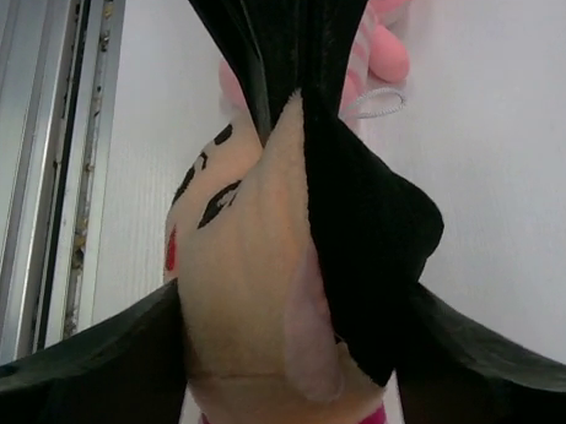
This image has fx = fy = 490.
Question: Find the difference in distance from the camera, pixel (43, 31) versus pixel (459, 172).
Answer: 0.061 m

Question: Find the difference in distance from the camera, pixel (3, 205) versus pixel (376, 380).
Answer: 0.214 m

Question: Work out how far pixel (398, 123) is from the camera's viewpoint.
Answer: 0.338 m

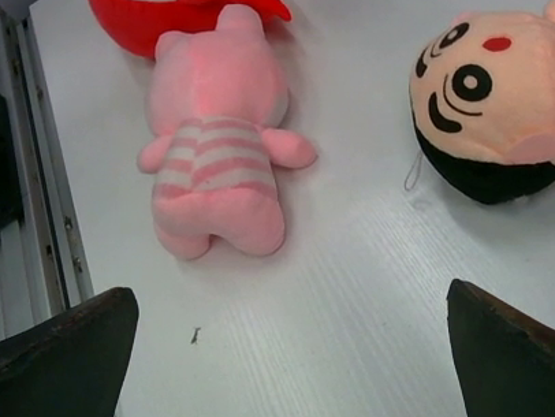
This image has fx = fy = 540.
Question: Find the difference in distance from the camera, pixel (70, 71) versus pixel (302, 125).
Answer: 0.182 m

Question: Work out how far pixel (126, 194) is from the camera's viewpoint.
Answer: 0.484 m

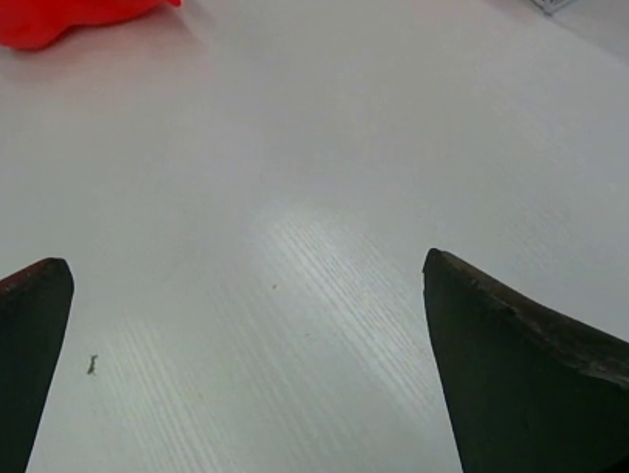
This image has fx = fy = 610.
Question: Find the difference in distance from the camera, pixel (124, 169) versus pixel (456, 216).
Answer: 0.069 m

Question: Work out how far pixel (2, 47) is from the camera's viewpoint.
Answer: 0.526 m

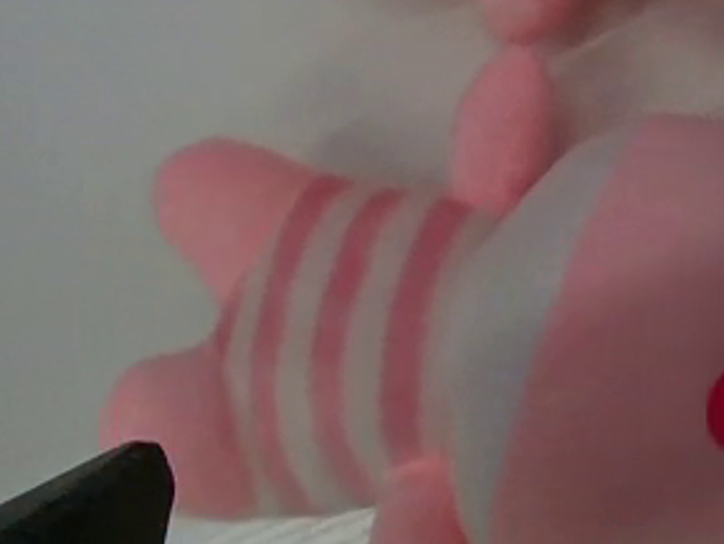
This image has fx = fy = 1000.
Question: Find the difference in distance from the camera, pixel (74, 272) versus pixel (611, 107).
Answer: 0.070 m

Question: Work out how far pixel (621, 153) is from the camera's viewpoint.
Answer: 0.193 m

